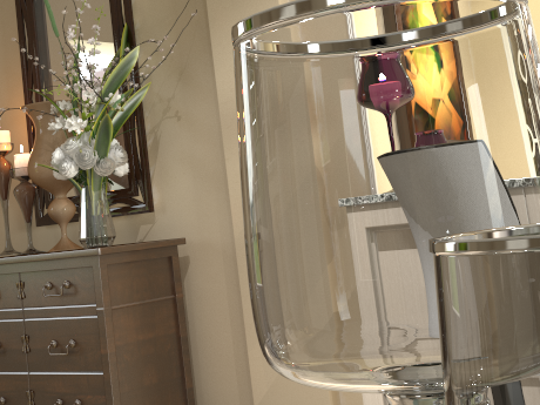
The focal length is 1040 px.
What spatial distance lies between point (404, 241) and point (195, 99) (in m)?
2.87

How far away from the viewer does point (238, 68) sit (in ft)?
2.69

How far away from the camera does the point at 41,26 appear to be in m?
3.96

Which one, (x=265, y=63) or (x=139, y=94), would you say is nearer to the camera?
(x=265, y=63)

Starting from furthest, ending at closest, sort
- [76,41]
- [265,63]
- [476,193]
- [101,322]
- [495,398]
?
[76,41] > [101,322] > [265,63] > [476,193] > [495,398]

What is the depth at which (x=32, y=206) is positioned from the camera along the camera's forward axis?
148 inches

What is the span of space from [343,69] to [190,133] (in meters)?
2.85

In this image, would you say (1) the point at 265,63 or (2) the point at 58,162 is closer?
(1) the point at 265,63

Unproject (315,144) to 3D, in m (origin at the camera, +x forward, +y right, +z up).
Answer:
(0.75, 0.03, 0.04)

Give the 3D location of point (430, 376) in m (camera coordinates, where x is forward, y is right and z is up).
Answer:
(0.73, 0.11, -0.12)

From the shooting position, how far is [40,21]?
3.96 meters

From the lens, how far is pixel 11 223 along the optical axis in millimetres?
4113

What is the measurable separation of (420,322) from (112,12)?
124 inches

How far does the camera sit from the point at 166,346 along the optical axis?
346 centimetres

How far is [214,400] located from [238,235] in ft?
1.93

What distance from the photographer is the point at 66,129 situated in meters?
3.63

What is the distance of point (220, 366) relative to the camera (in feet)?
11.6

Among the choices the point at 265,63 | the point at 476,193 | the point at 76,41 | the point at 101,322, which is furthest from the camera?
the point at 76,41

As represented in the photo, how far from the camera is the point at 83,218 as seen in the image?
10.9 ft

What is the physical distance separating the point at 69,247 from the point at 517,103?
3.00 metres

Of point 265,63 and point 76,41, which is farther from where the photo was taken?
point 76,41

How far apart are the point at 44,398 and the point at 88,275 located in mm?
464

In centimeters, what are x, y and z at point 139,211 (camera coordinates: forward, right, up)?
(367, -46, -3)
